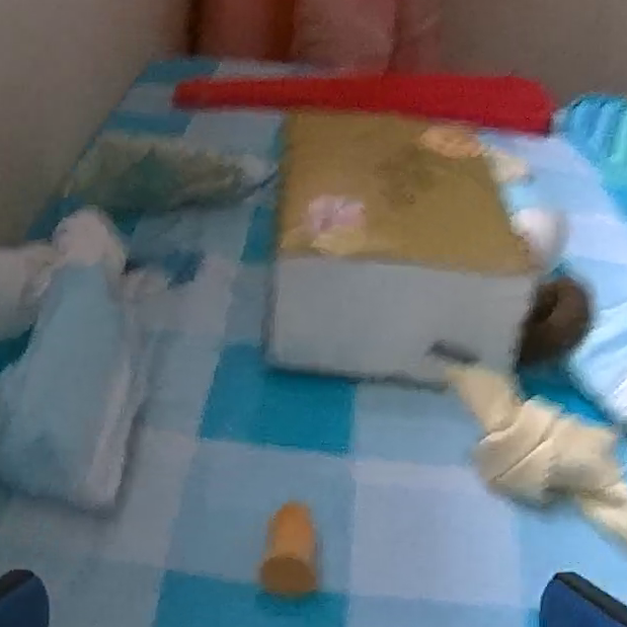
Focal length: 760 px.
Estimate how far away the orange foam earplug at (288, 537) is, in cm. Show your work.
Actual span ≈ 3.0 cm
Edges: (288, 502), (288, 597)
Span in the image = 597 − 502 = 95 px
Depth = focal length × actual span ÷ span in the image = 760 × 3.0 ÷ 95 = 24.0 cm
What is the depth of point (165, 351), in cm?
29.9
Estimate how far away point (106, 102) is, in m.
0.463
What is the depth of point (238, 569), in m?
0.227
